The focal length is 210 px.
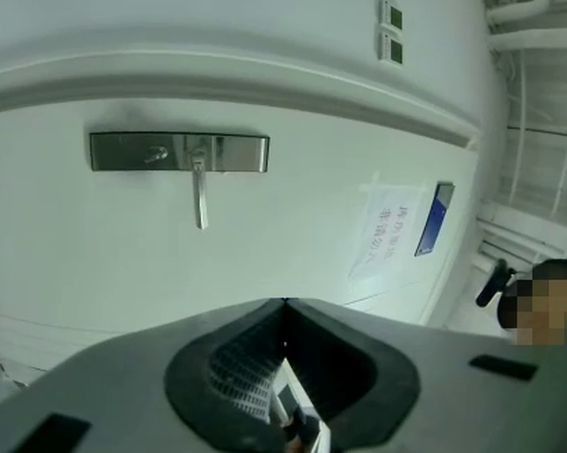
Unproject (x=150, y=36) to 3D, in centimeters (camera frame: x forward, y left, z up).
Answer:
(25.4, 25.9, 34.9)

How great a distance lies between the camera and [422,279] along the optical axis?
2.750 feet

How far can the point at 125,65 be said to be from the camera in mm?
262

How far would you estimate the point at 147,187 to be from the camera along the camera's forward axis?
371 mm

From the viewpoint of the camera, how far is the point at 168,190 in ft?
1.271

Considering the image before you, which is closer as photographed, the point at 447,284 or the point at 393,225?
the point at 393,225

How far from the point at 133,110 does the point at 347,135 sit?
0.454 metres

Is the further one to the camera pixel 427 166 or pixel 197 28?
pixel 427 166

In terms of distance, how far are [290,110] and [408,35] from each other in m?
0.500

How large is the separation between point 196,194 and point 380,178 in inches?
18.50

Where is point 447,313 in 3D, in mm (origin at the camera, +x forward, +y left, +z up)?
(1112, -1030, -597)

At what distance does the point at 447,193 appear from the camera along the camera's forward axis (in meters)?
0.673

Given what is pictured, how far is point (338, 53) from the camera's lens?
0.384 meters

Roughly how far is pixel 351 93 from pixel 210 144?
0.352m

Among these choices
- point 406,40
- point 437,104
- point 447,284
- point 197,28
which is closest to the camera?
point 197,28

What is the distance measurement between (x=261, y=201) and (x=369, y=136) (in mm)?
316

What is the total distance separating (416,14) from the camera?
1.281 ft

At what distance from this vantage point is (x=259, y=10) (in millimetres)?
299

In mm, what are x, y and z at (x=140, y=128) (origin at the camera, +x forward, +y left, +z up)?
(308, 263, 171)

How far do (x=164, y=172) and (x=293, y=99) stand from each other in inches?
12.08

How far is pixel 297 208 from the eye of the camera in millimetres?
486

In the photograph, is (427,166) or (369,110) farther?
(427,166)

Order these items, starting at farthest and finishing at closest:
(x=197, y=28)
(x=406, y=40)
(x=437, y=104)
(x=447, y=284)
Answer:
(x=447, y=284) > (x=437, y=104) > (x=406, y=40) > (x=197, y=28)
